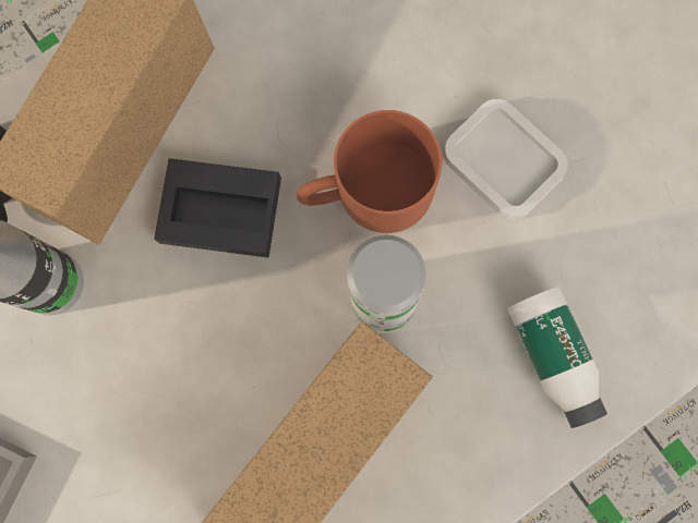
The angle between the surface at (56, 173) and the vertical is 90 degrees.
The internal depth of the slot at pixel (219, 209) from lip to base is 1.5 centimetres.
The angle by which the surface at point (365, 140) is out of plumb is 2 degrees.
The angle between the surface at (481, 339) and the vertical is 90 degrees.
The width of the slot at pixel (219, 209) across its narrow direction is 2.9 centimetres.
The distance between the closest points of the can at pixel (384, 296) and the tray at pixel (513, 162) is 9.2 centimetres.
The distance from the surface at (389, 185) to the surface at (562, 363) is 20.1 centimetres.
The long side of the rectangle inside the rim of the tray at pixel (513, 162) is 7.4 centimetres.
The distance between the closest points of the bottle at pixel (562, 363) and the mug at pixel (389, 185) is 10.1 centimetres.
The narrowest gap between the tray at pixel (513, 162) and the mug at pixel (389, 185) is 1.4 centimetres.
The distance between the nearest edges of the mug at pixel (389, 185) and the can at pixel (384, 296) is 2.8 centimetres.
